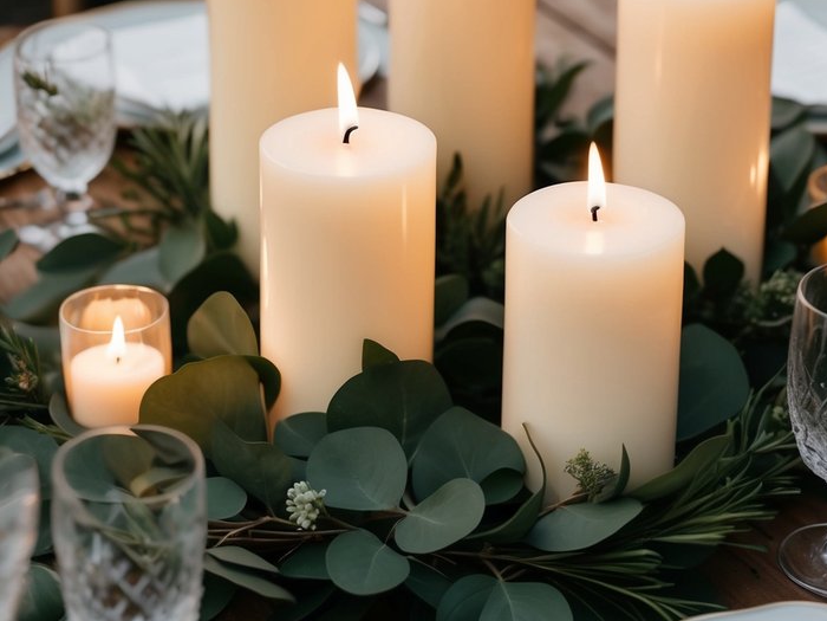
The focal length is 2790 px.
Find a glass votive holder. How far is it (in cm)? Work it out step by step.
Location: (112, 351)
Opposite edges: (95, 428), (128, 285)
Size in the image = sqrt((128 - 95)^2 + (428 - 285)^2) = 147 px
Physical size: about 6.6 cm
Distance from the camera = focal length * physical size / size in the image = 2790 * 6.6 / 147 = 125.3 cm
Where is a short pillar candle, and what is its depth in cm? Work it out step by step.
Location: (592, 329)
Opposite edges: (572, 490), (592, 182)
Size in the image = sqrt((592 - 572)^2 + (490 - 182)^2) = 309 px
Physical size: about 13.0 cm
Distance from the camera = focal length * physical size / size in the image = 2790 * 13.0 / 309 = 117.4 cm
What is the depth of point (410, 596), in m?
1.18
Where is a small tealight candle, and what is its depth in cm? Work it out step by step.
Location: (112, 381)
Opposite edges: (78, 422), (144, 344)
Size in the image = sqrt((144 - 78)^2 + (422 - 344)^2) = 102 px
Physical size: about 4.5 cm
Distance from the camera = focal length * physical size / size in the image = 2790 * 4.5 / 102 = 123.1 cm
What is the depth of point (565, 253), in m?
1.16
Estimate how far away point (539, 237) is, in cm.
117.0
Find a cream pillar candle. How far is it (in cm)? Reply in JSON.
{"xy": [273, 17], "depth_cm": 133.5}
